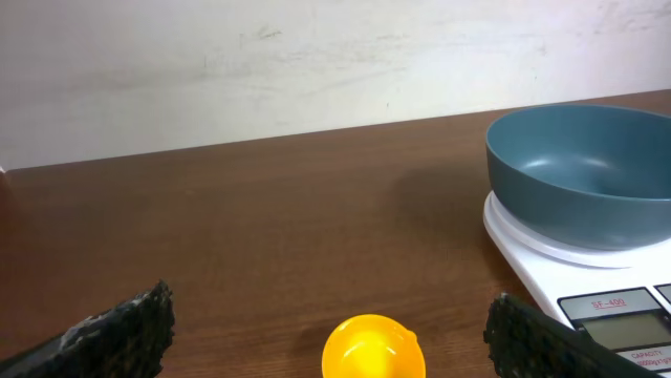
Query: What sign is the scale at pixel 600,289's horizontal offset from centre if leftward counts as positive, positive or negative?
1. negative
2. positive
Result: 1.
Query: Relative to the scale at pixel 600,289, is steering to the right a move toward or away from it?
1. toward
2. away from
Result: 1.
